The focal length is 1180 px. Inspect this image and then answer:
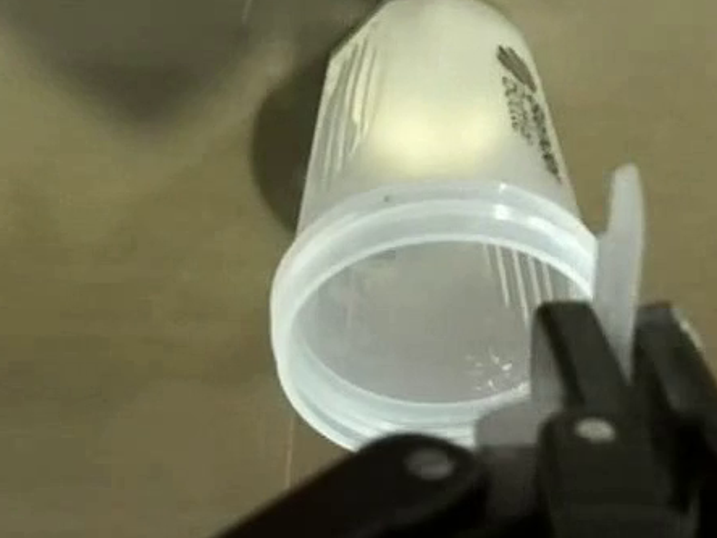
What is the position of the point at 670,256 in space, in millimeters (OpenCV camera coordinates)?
(121, -5, 456)

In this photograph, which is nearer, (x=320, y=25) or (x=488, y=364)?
(x=488, y=364)

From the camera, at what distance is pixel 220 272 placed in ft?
1.55

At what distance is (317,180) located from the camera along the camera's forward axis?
1.085 feet

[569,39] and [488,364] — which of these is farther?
[569,39]

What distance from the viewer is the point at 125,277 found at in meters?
0.48

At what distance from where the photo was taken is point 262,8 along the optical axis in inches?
15.45

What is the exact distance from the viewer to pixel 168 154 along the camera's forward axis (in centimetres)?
43.4

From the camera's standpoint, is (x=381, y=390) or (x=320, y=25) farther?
(x=320, y=25)

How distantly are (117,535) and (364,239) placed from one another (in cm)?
35.8

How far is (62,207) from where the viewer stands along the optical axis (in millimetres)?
453

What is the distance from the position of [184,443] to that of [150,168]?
0.517 ft

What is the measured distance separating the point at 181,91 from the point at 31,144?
62mm

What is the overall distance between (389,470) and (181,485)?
46.2cm

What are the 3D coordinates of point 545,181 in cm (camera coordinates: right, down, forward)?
(5.0, -2.3, 31.3)

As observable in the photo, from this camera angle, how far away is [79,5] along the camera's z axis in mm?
394

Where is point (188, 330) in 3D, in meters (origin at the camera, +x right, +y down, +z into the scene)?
(-0.071, 0.025, 0.495)

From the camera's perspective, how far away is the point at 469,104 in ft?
1.07

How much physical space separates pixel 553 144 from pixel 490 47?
38 millimetres

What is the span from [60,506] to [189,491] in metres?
0.07

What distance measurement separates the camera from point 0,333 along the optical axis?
0.50 meters
